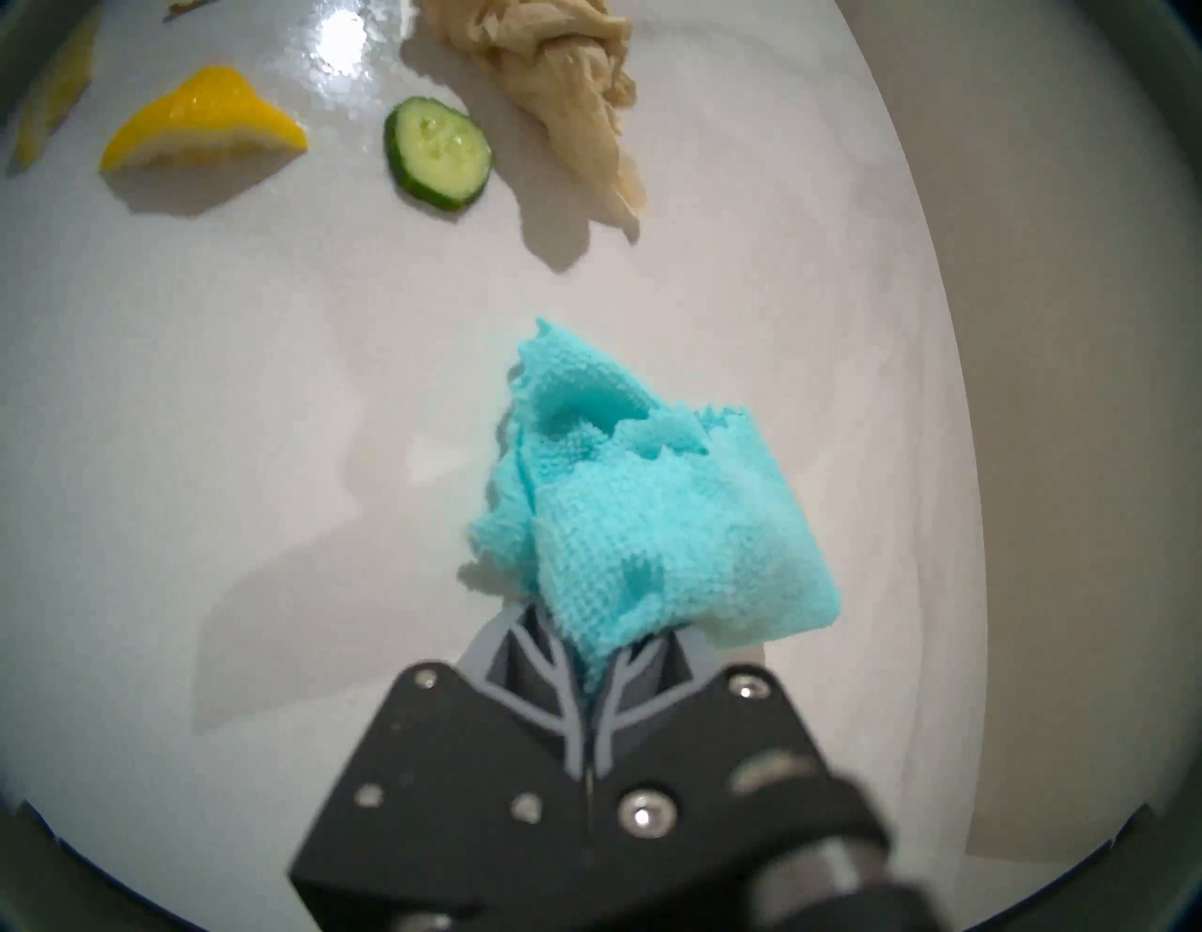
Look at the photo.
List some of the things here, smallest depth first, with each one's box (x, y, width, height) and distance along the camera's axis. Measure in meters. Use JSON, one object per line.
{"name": "cucumber slice", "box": [384, 97, 109, 114], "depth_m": 0.103}
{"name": "crumpled beige cloth", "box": [423, 0, 223, 213], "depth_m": 0.106}

